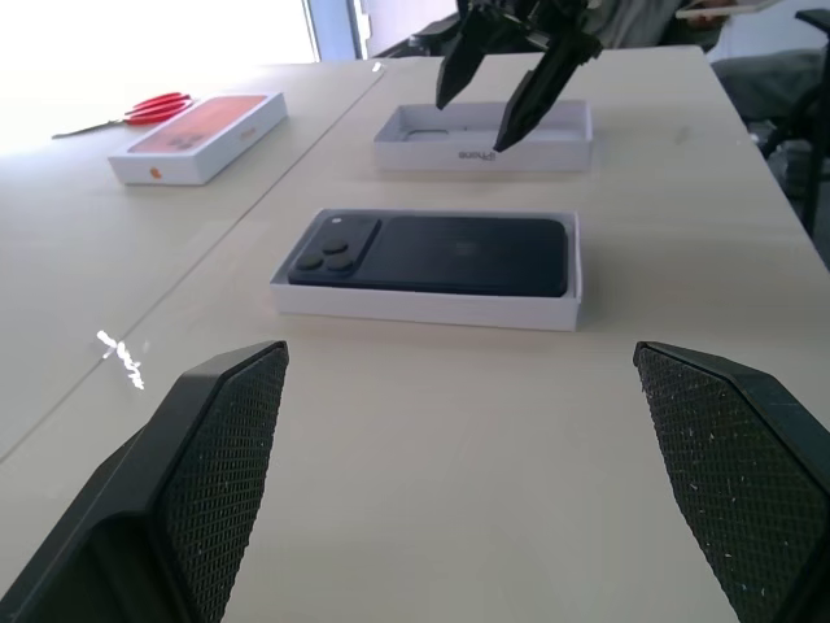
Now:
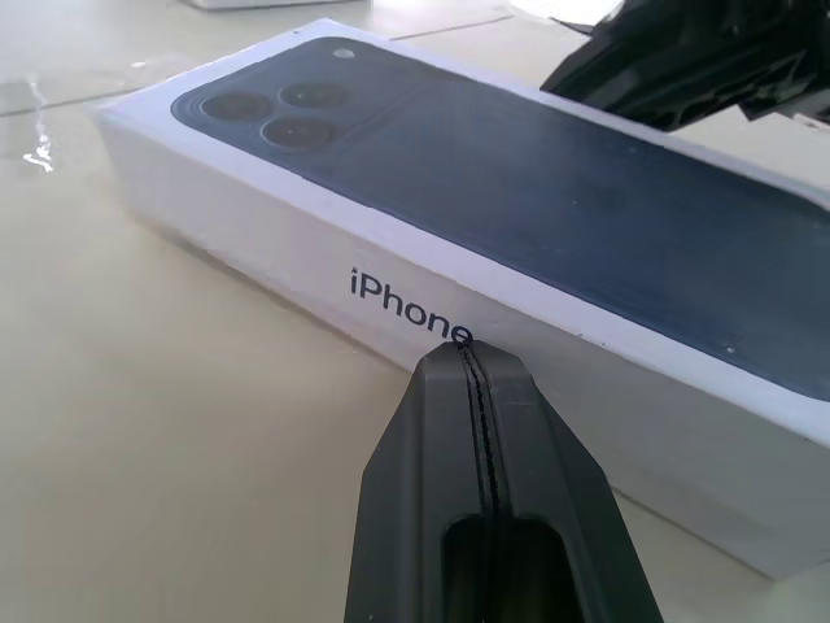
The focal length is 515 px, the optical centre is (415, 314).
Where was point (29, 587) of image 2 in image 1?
[312, 419]
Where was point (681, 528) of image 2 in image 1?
[531, 324]
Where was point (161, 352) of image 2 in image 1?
[307, 347]
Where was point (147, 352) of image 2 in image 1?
[302, 349]
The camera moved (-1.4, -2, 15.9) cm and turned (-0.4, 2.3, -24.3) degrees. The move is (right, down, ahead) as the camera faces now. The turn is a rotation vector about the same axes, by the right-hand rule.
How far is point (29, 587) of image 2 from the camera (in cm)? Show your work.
Same point in image 1: (312, 419)
Lens distortion: small
Without the rotation = (312, 419) rotated by (0.4, -2.3, 24.3) degrees = (257, 360)
Parallax in x = 257 - 29 = 228 px
Pixels from centre = 257 - 415 = -158 px
Depth = (focal length * move right - pixels from centre * move ahead) / parallax = (515 * (-1.4) - (-158) * 15.9) / 228 = (-721 - (-2512.2)) / 228 = 1791.2 / 228 = 7.9 cm
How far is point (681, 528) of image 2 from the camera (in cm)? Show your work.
Same point in image 1: (531, 324)
Lens distortion: small
Without the rotation = (531, 324) rotated by (0.4, -2.3, 24.3) degrees = (497, 363)
Parallax in x = 497 - 681 = -184 px
Pixels from centre = 497 - 415 = 82 px
Depth = (focal length * move right - pixels from centre * move ahead) / parallax = (515 * (-1.4) - 82 * 15.9) / (-184) = (-721 - 1303.8) / (-184) = -2024.8 / (-184) = 11.0 cm
